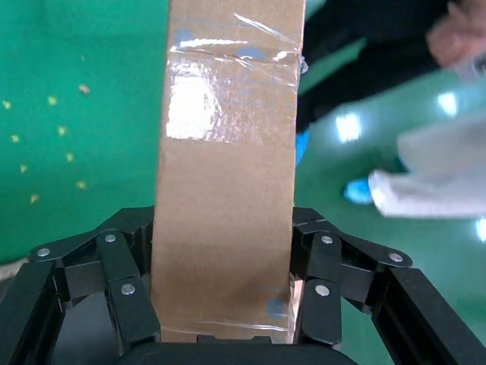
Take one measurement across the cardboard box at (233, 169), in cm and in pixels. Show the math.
True size: about 4.9 cm
Edge pixels: (159, 167), (293, 172)
Size in the image = sqrt((293 - 159)^2 + (172 - 167)^2) = 134 px
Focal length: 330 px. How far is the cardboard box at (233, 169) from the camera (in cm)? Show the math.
Depth = focal length * true size / size in the image = 330 * 4.9 / 134 = 12.1 cm
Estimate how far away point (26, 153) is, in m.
0.532
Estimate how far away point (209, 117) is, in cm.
12.1
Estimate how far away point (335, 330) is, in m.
0.077
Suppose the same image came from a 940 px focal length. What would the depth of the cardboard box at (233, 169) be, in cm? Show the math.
Depth = focal length * true size / size in the image = 940 * 4.9 / 134 = 34.4 cm
